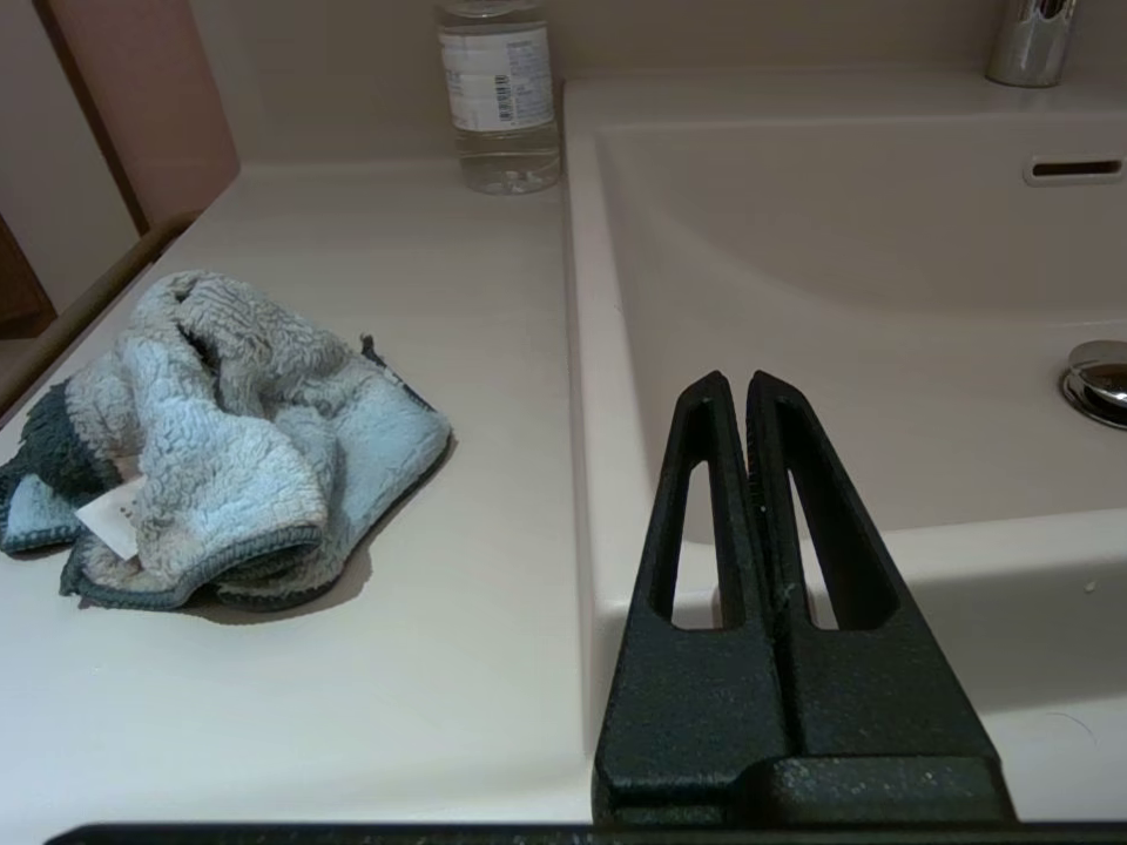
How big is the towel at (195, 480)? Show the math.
Real span ≈ 11.2 cm
Endpoints: (85, 603), (330, 331)
Span in the image = √((330 - 85)² + (603 - 331)²) = 366 px
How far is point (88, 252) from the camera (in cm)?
51.9
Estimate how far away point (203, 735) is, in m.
0.20
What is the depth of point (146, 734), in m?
0.20
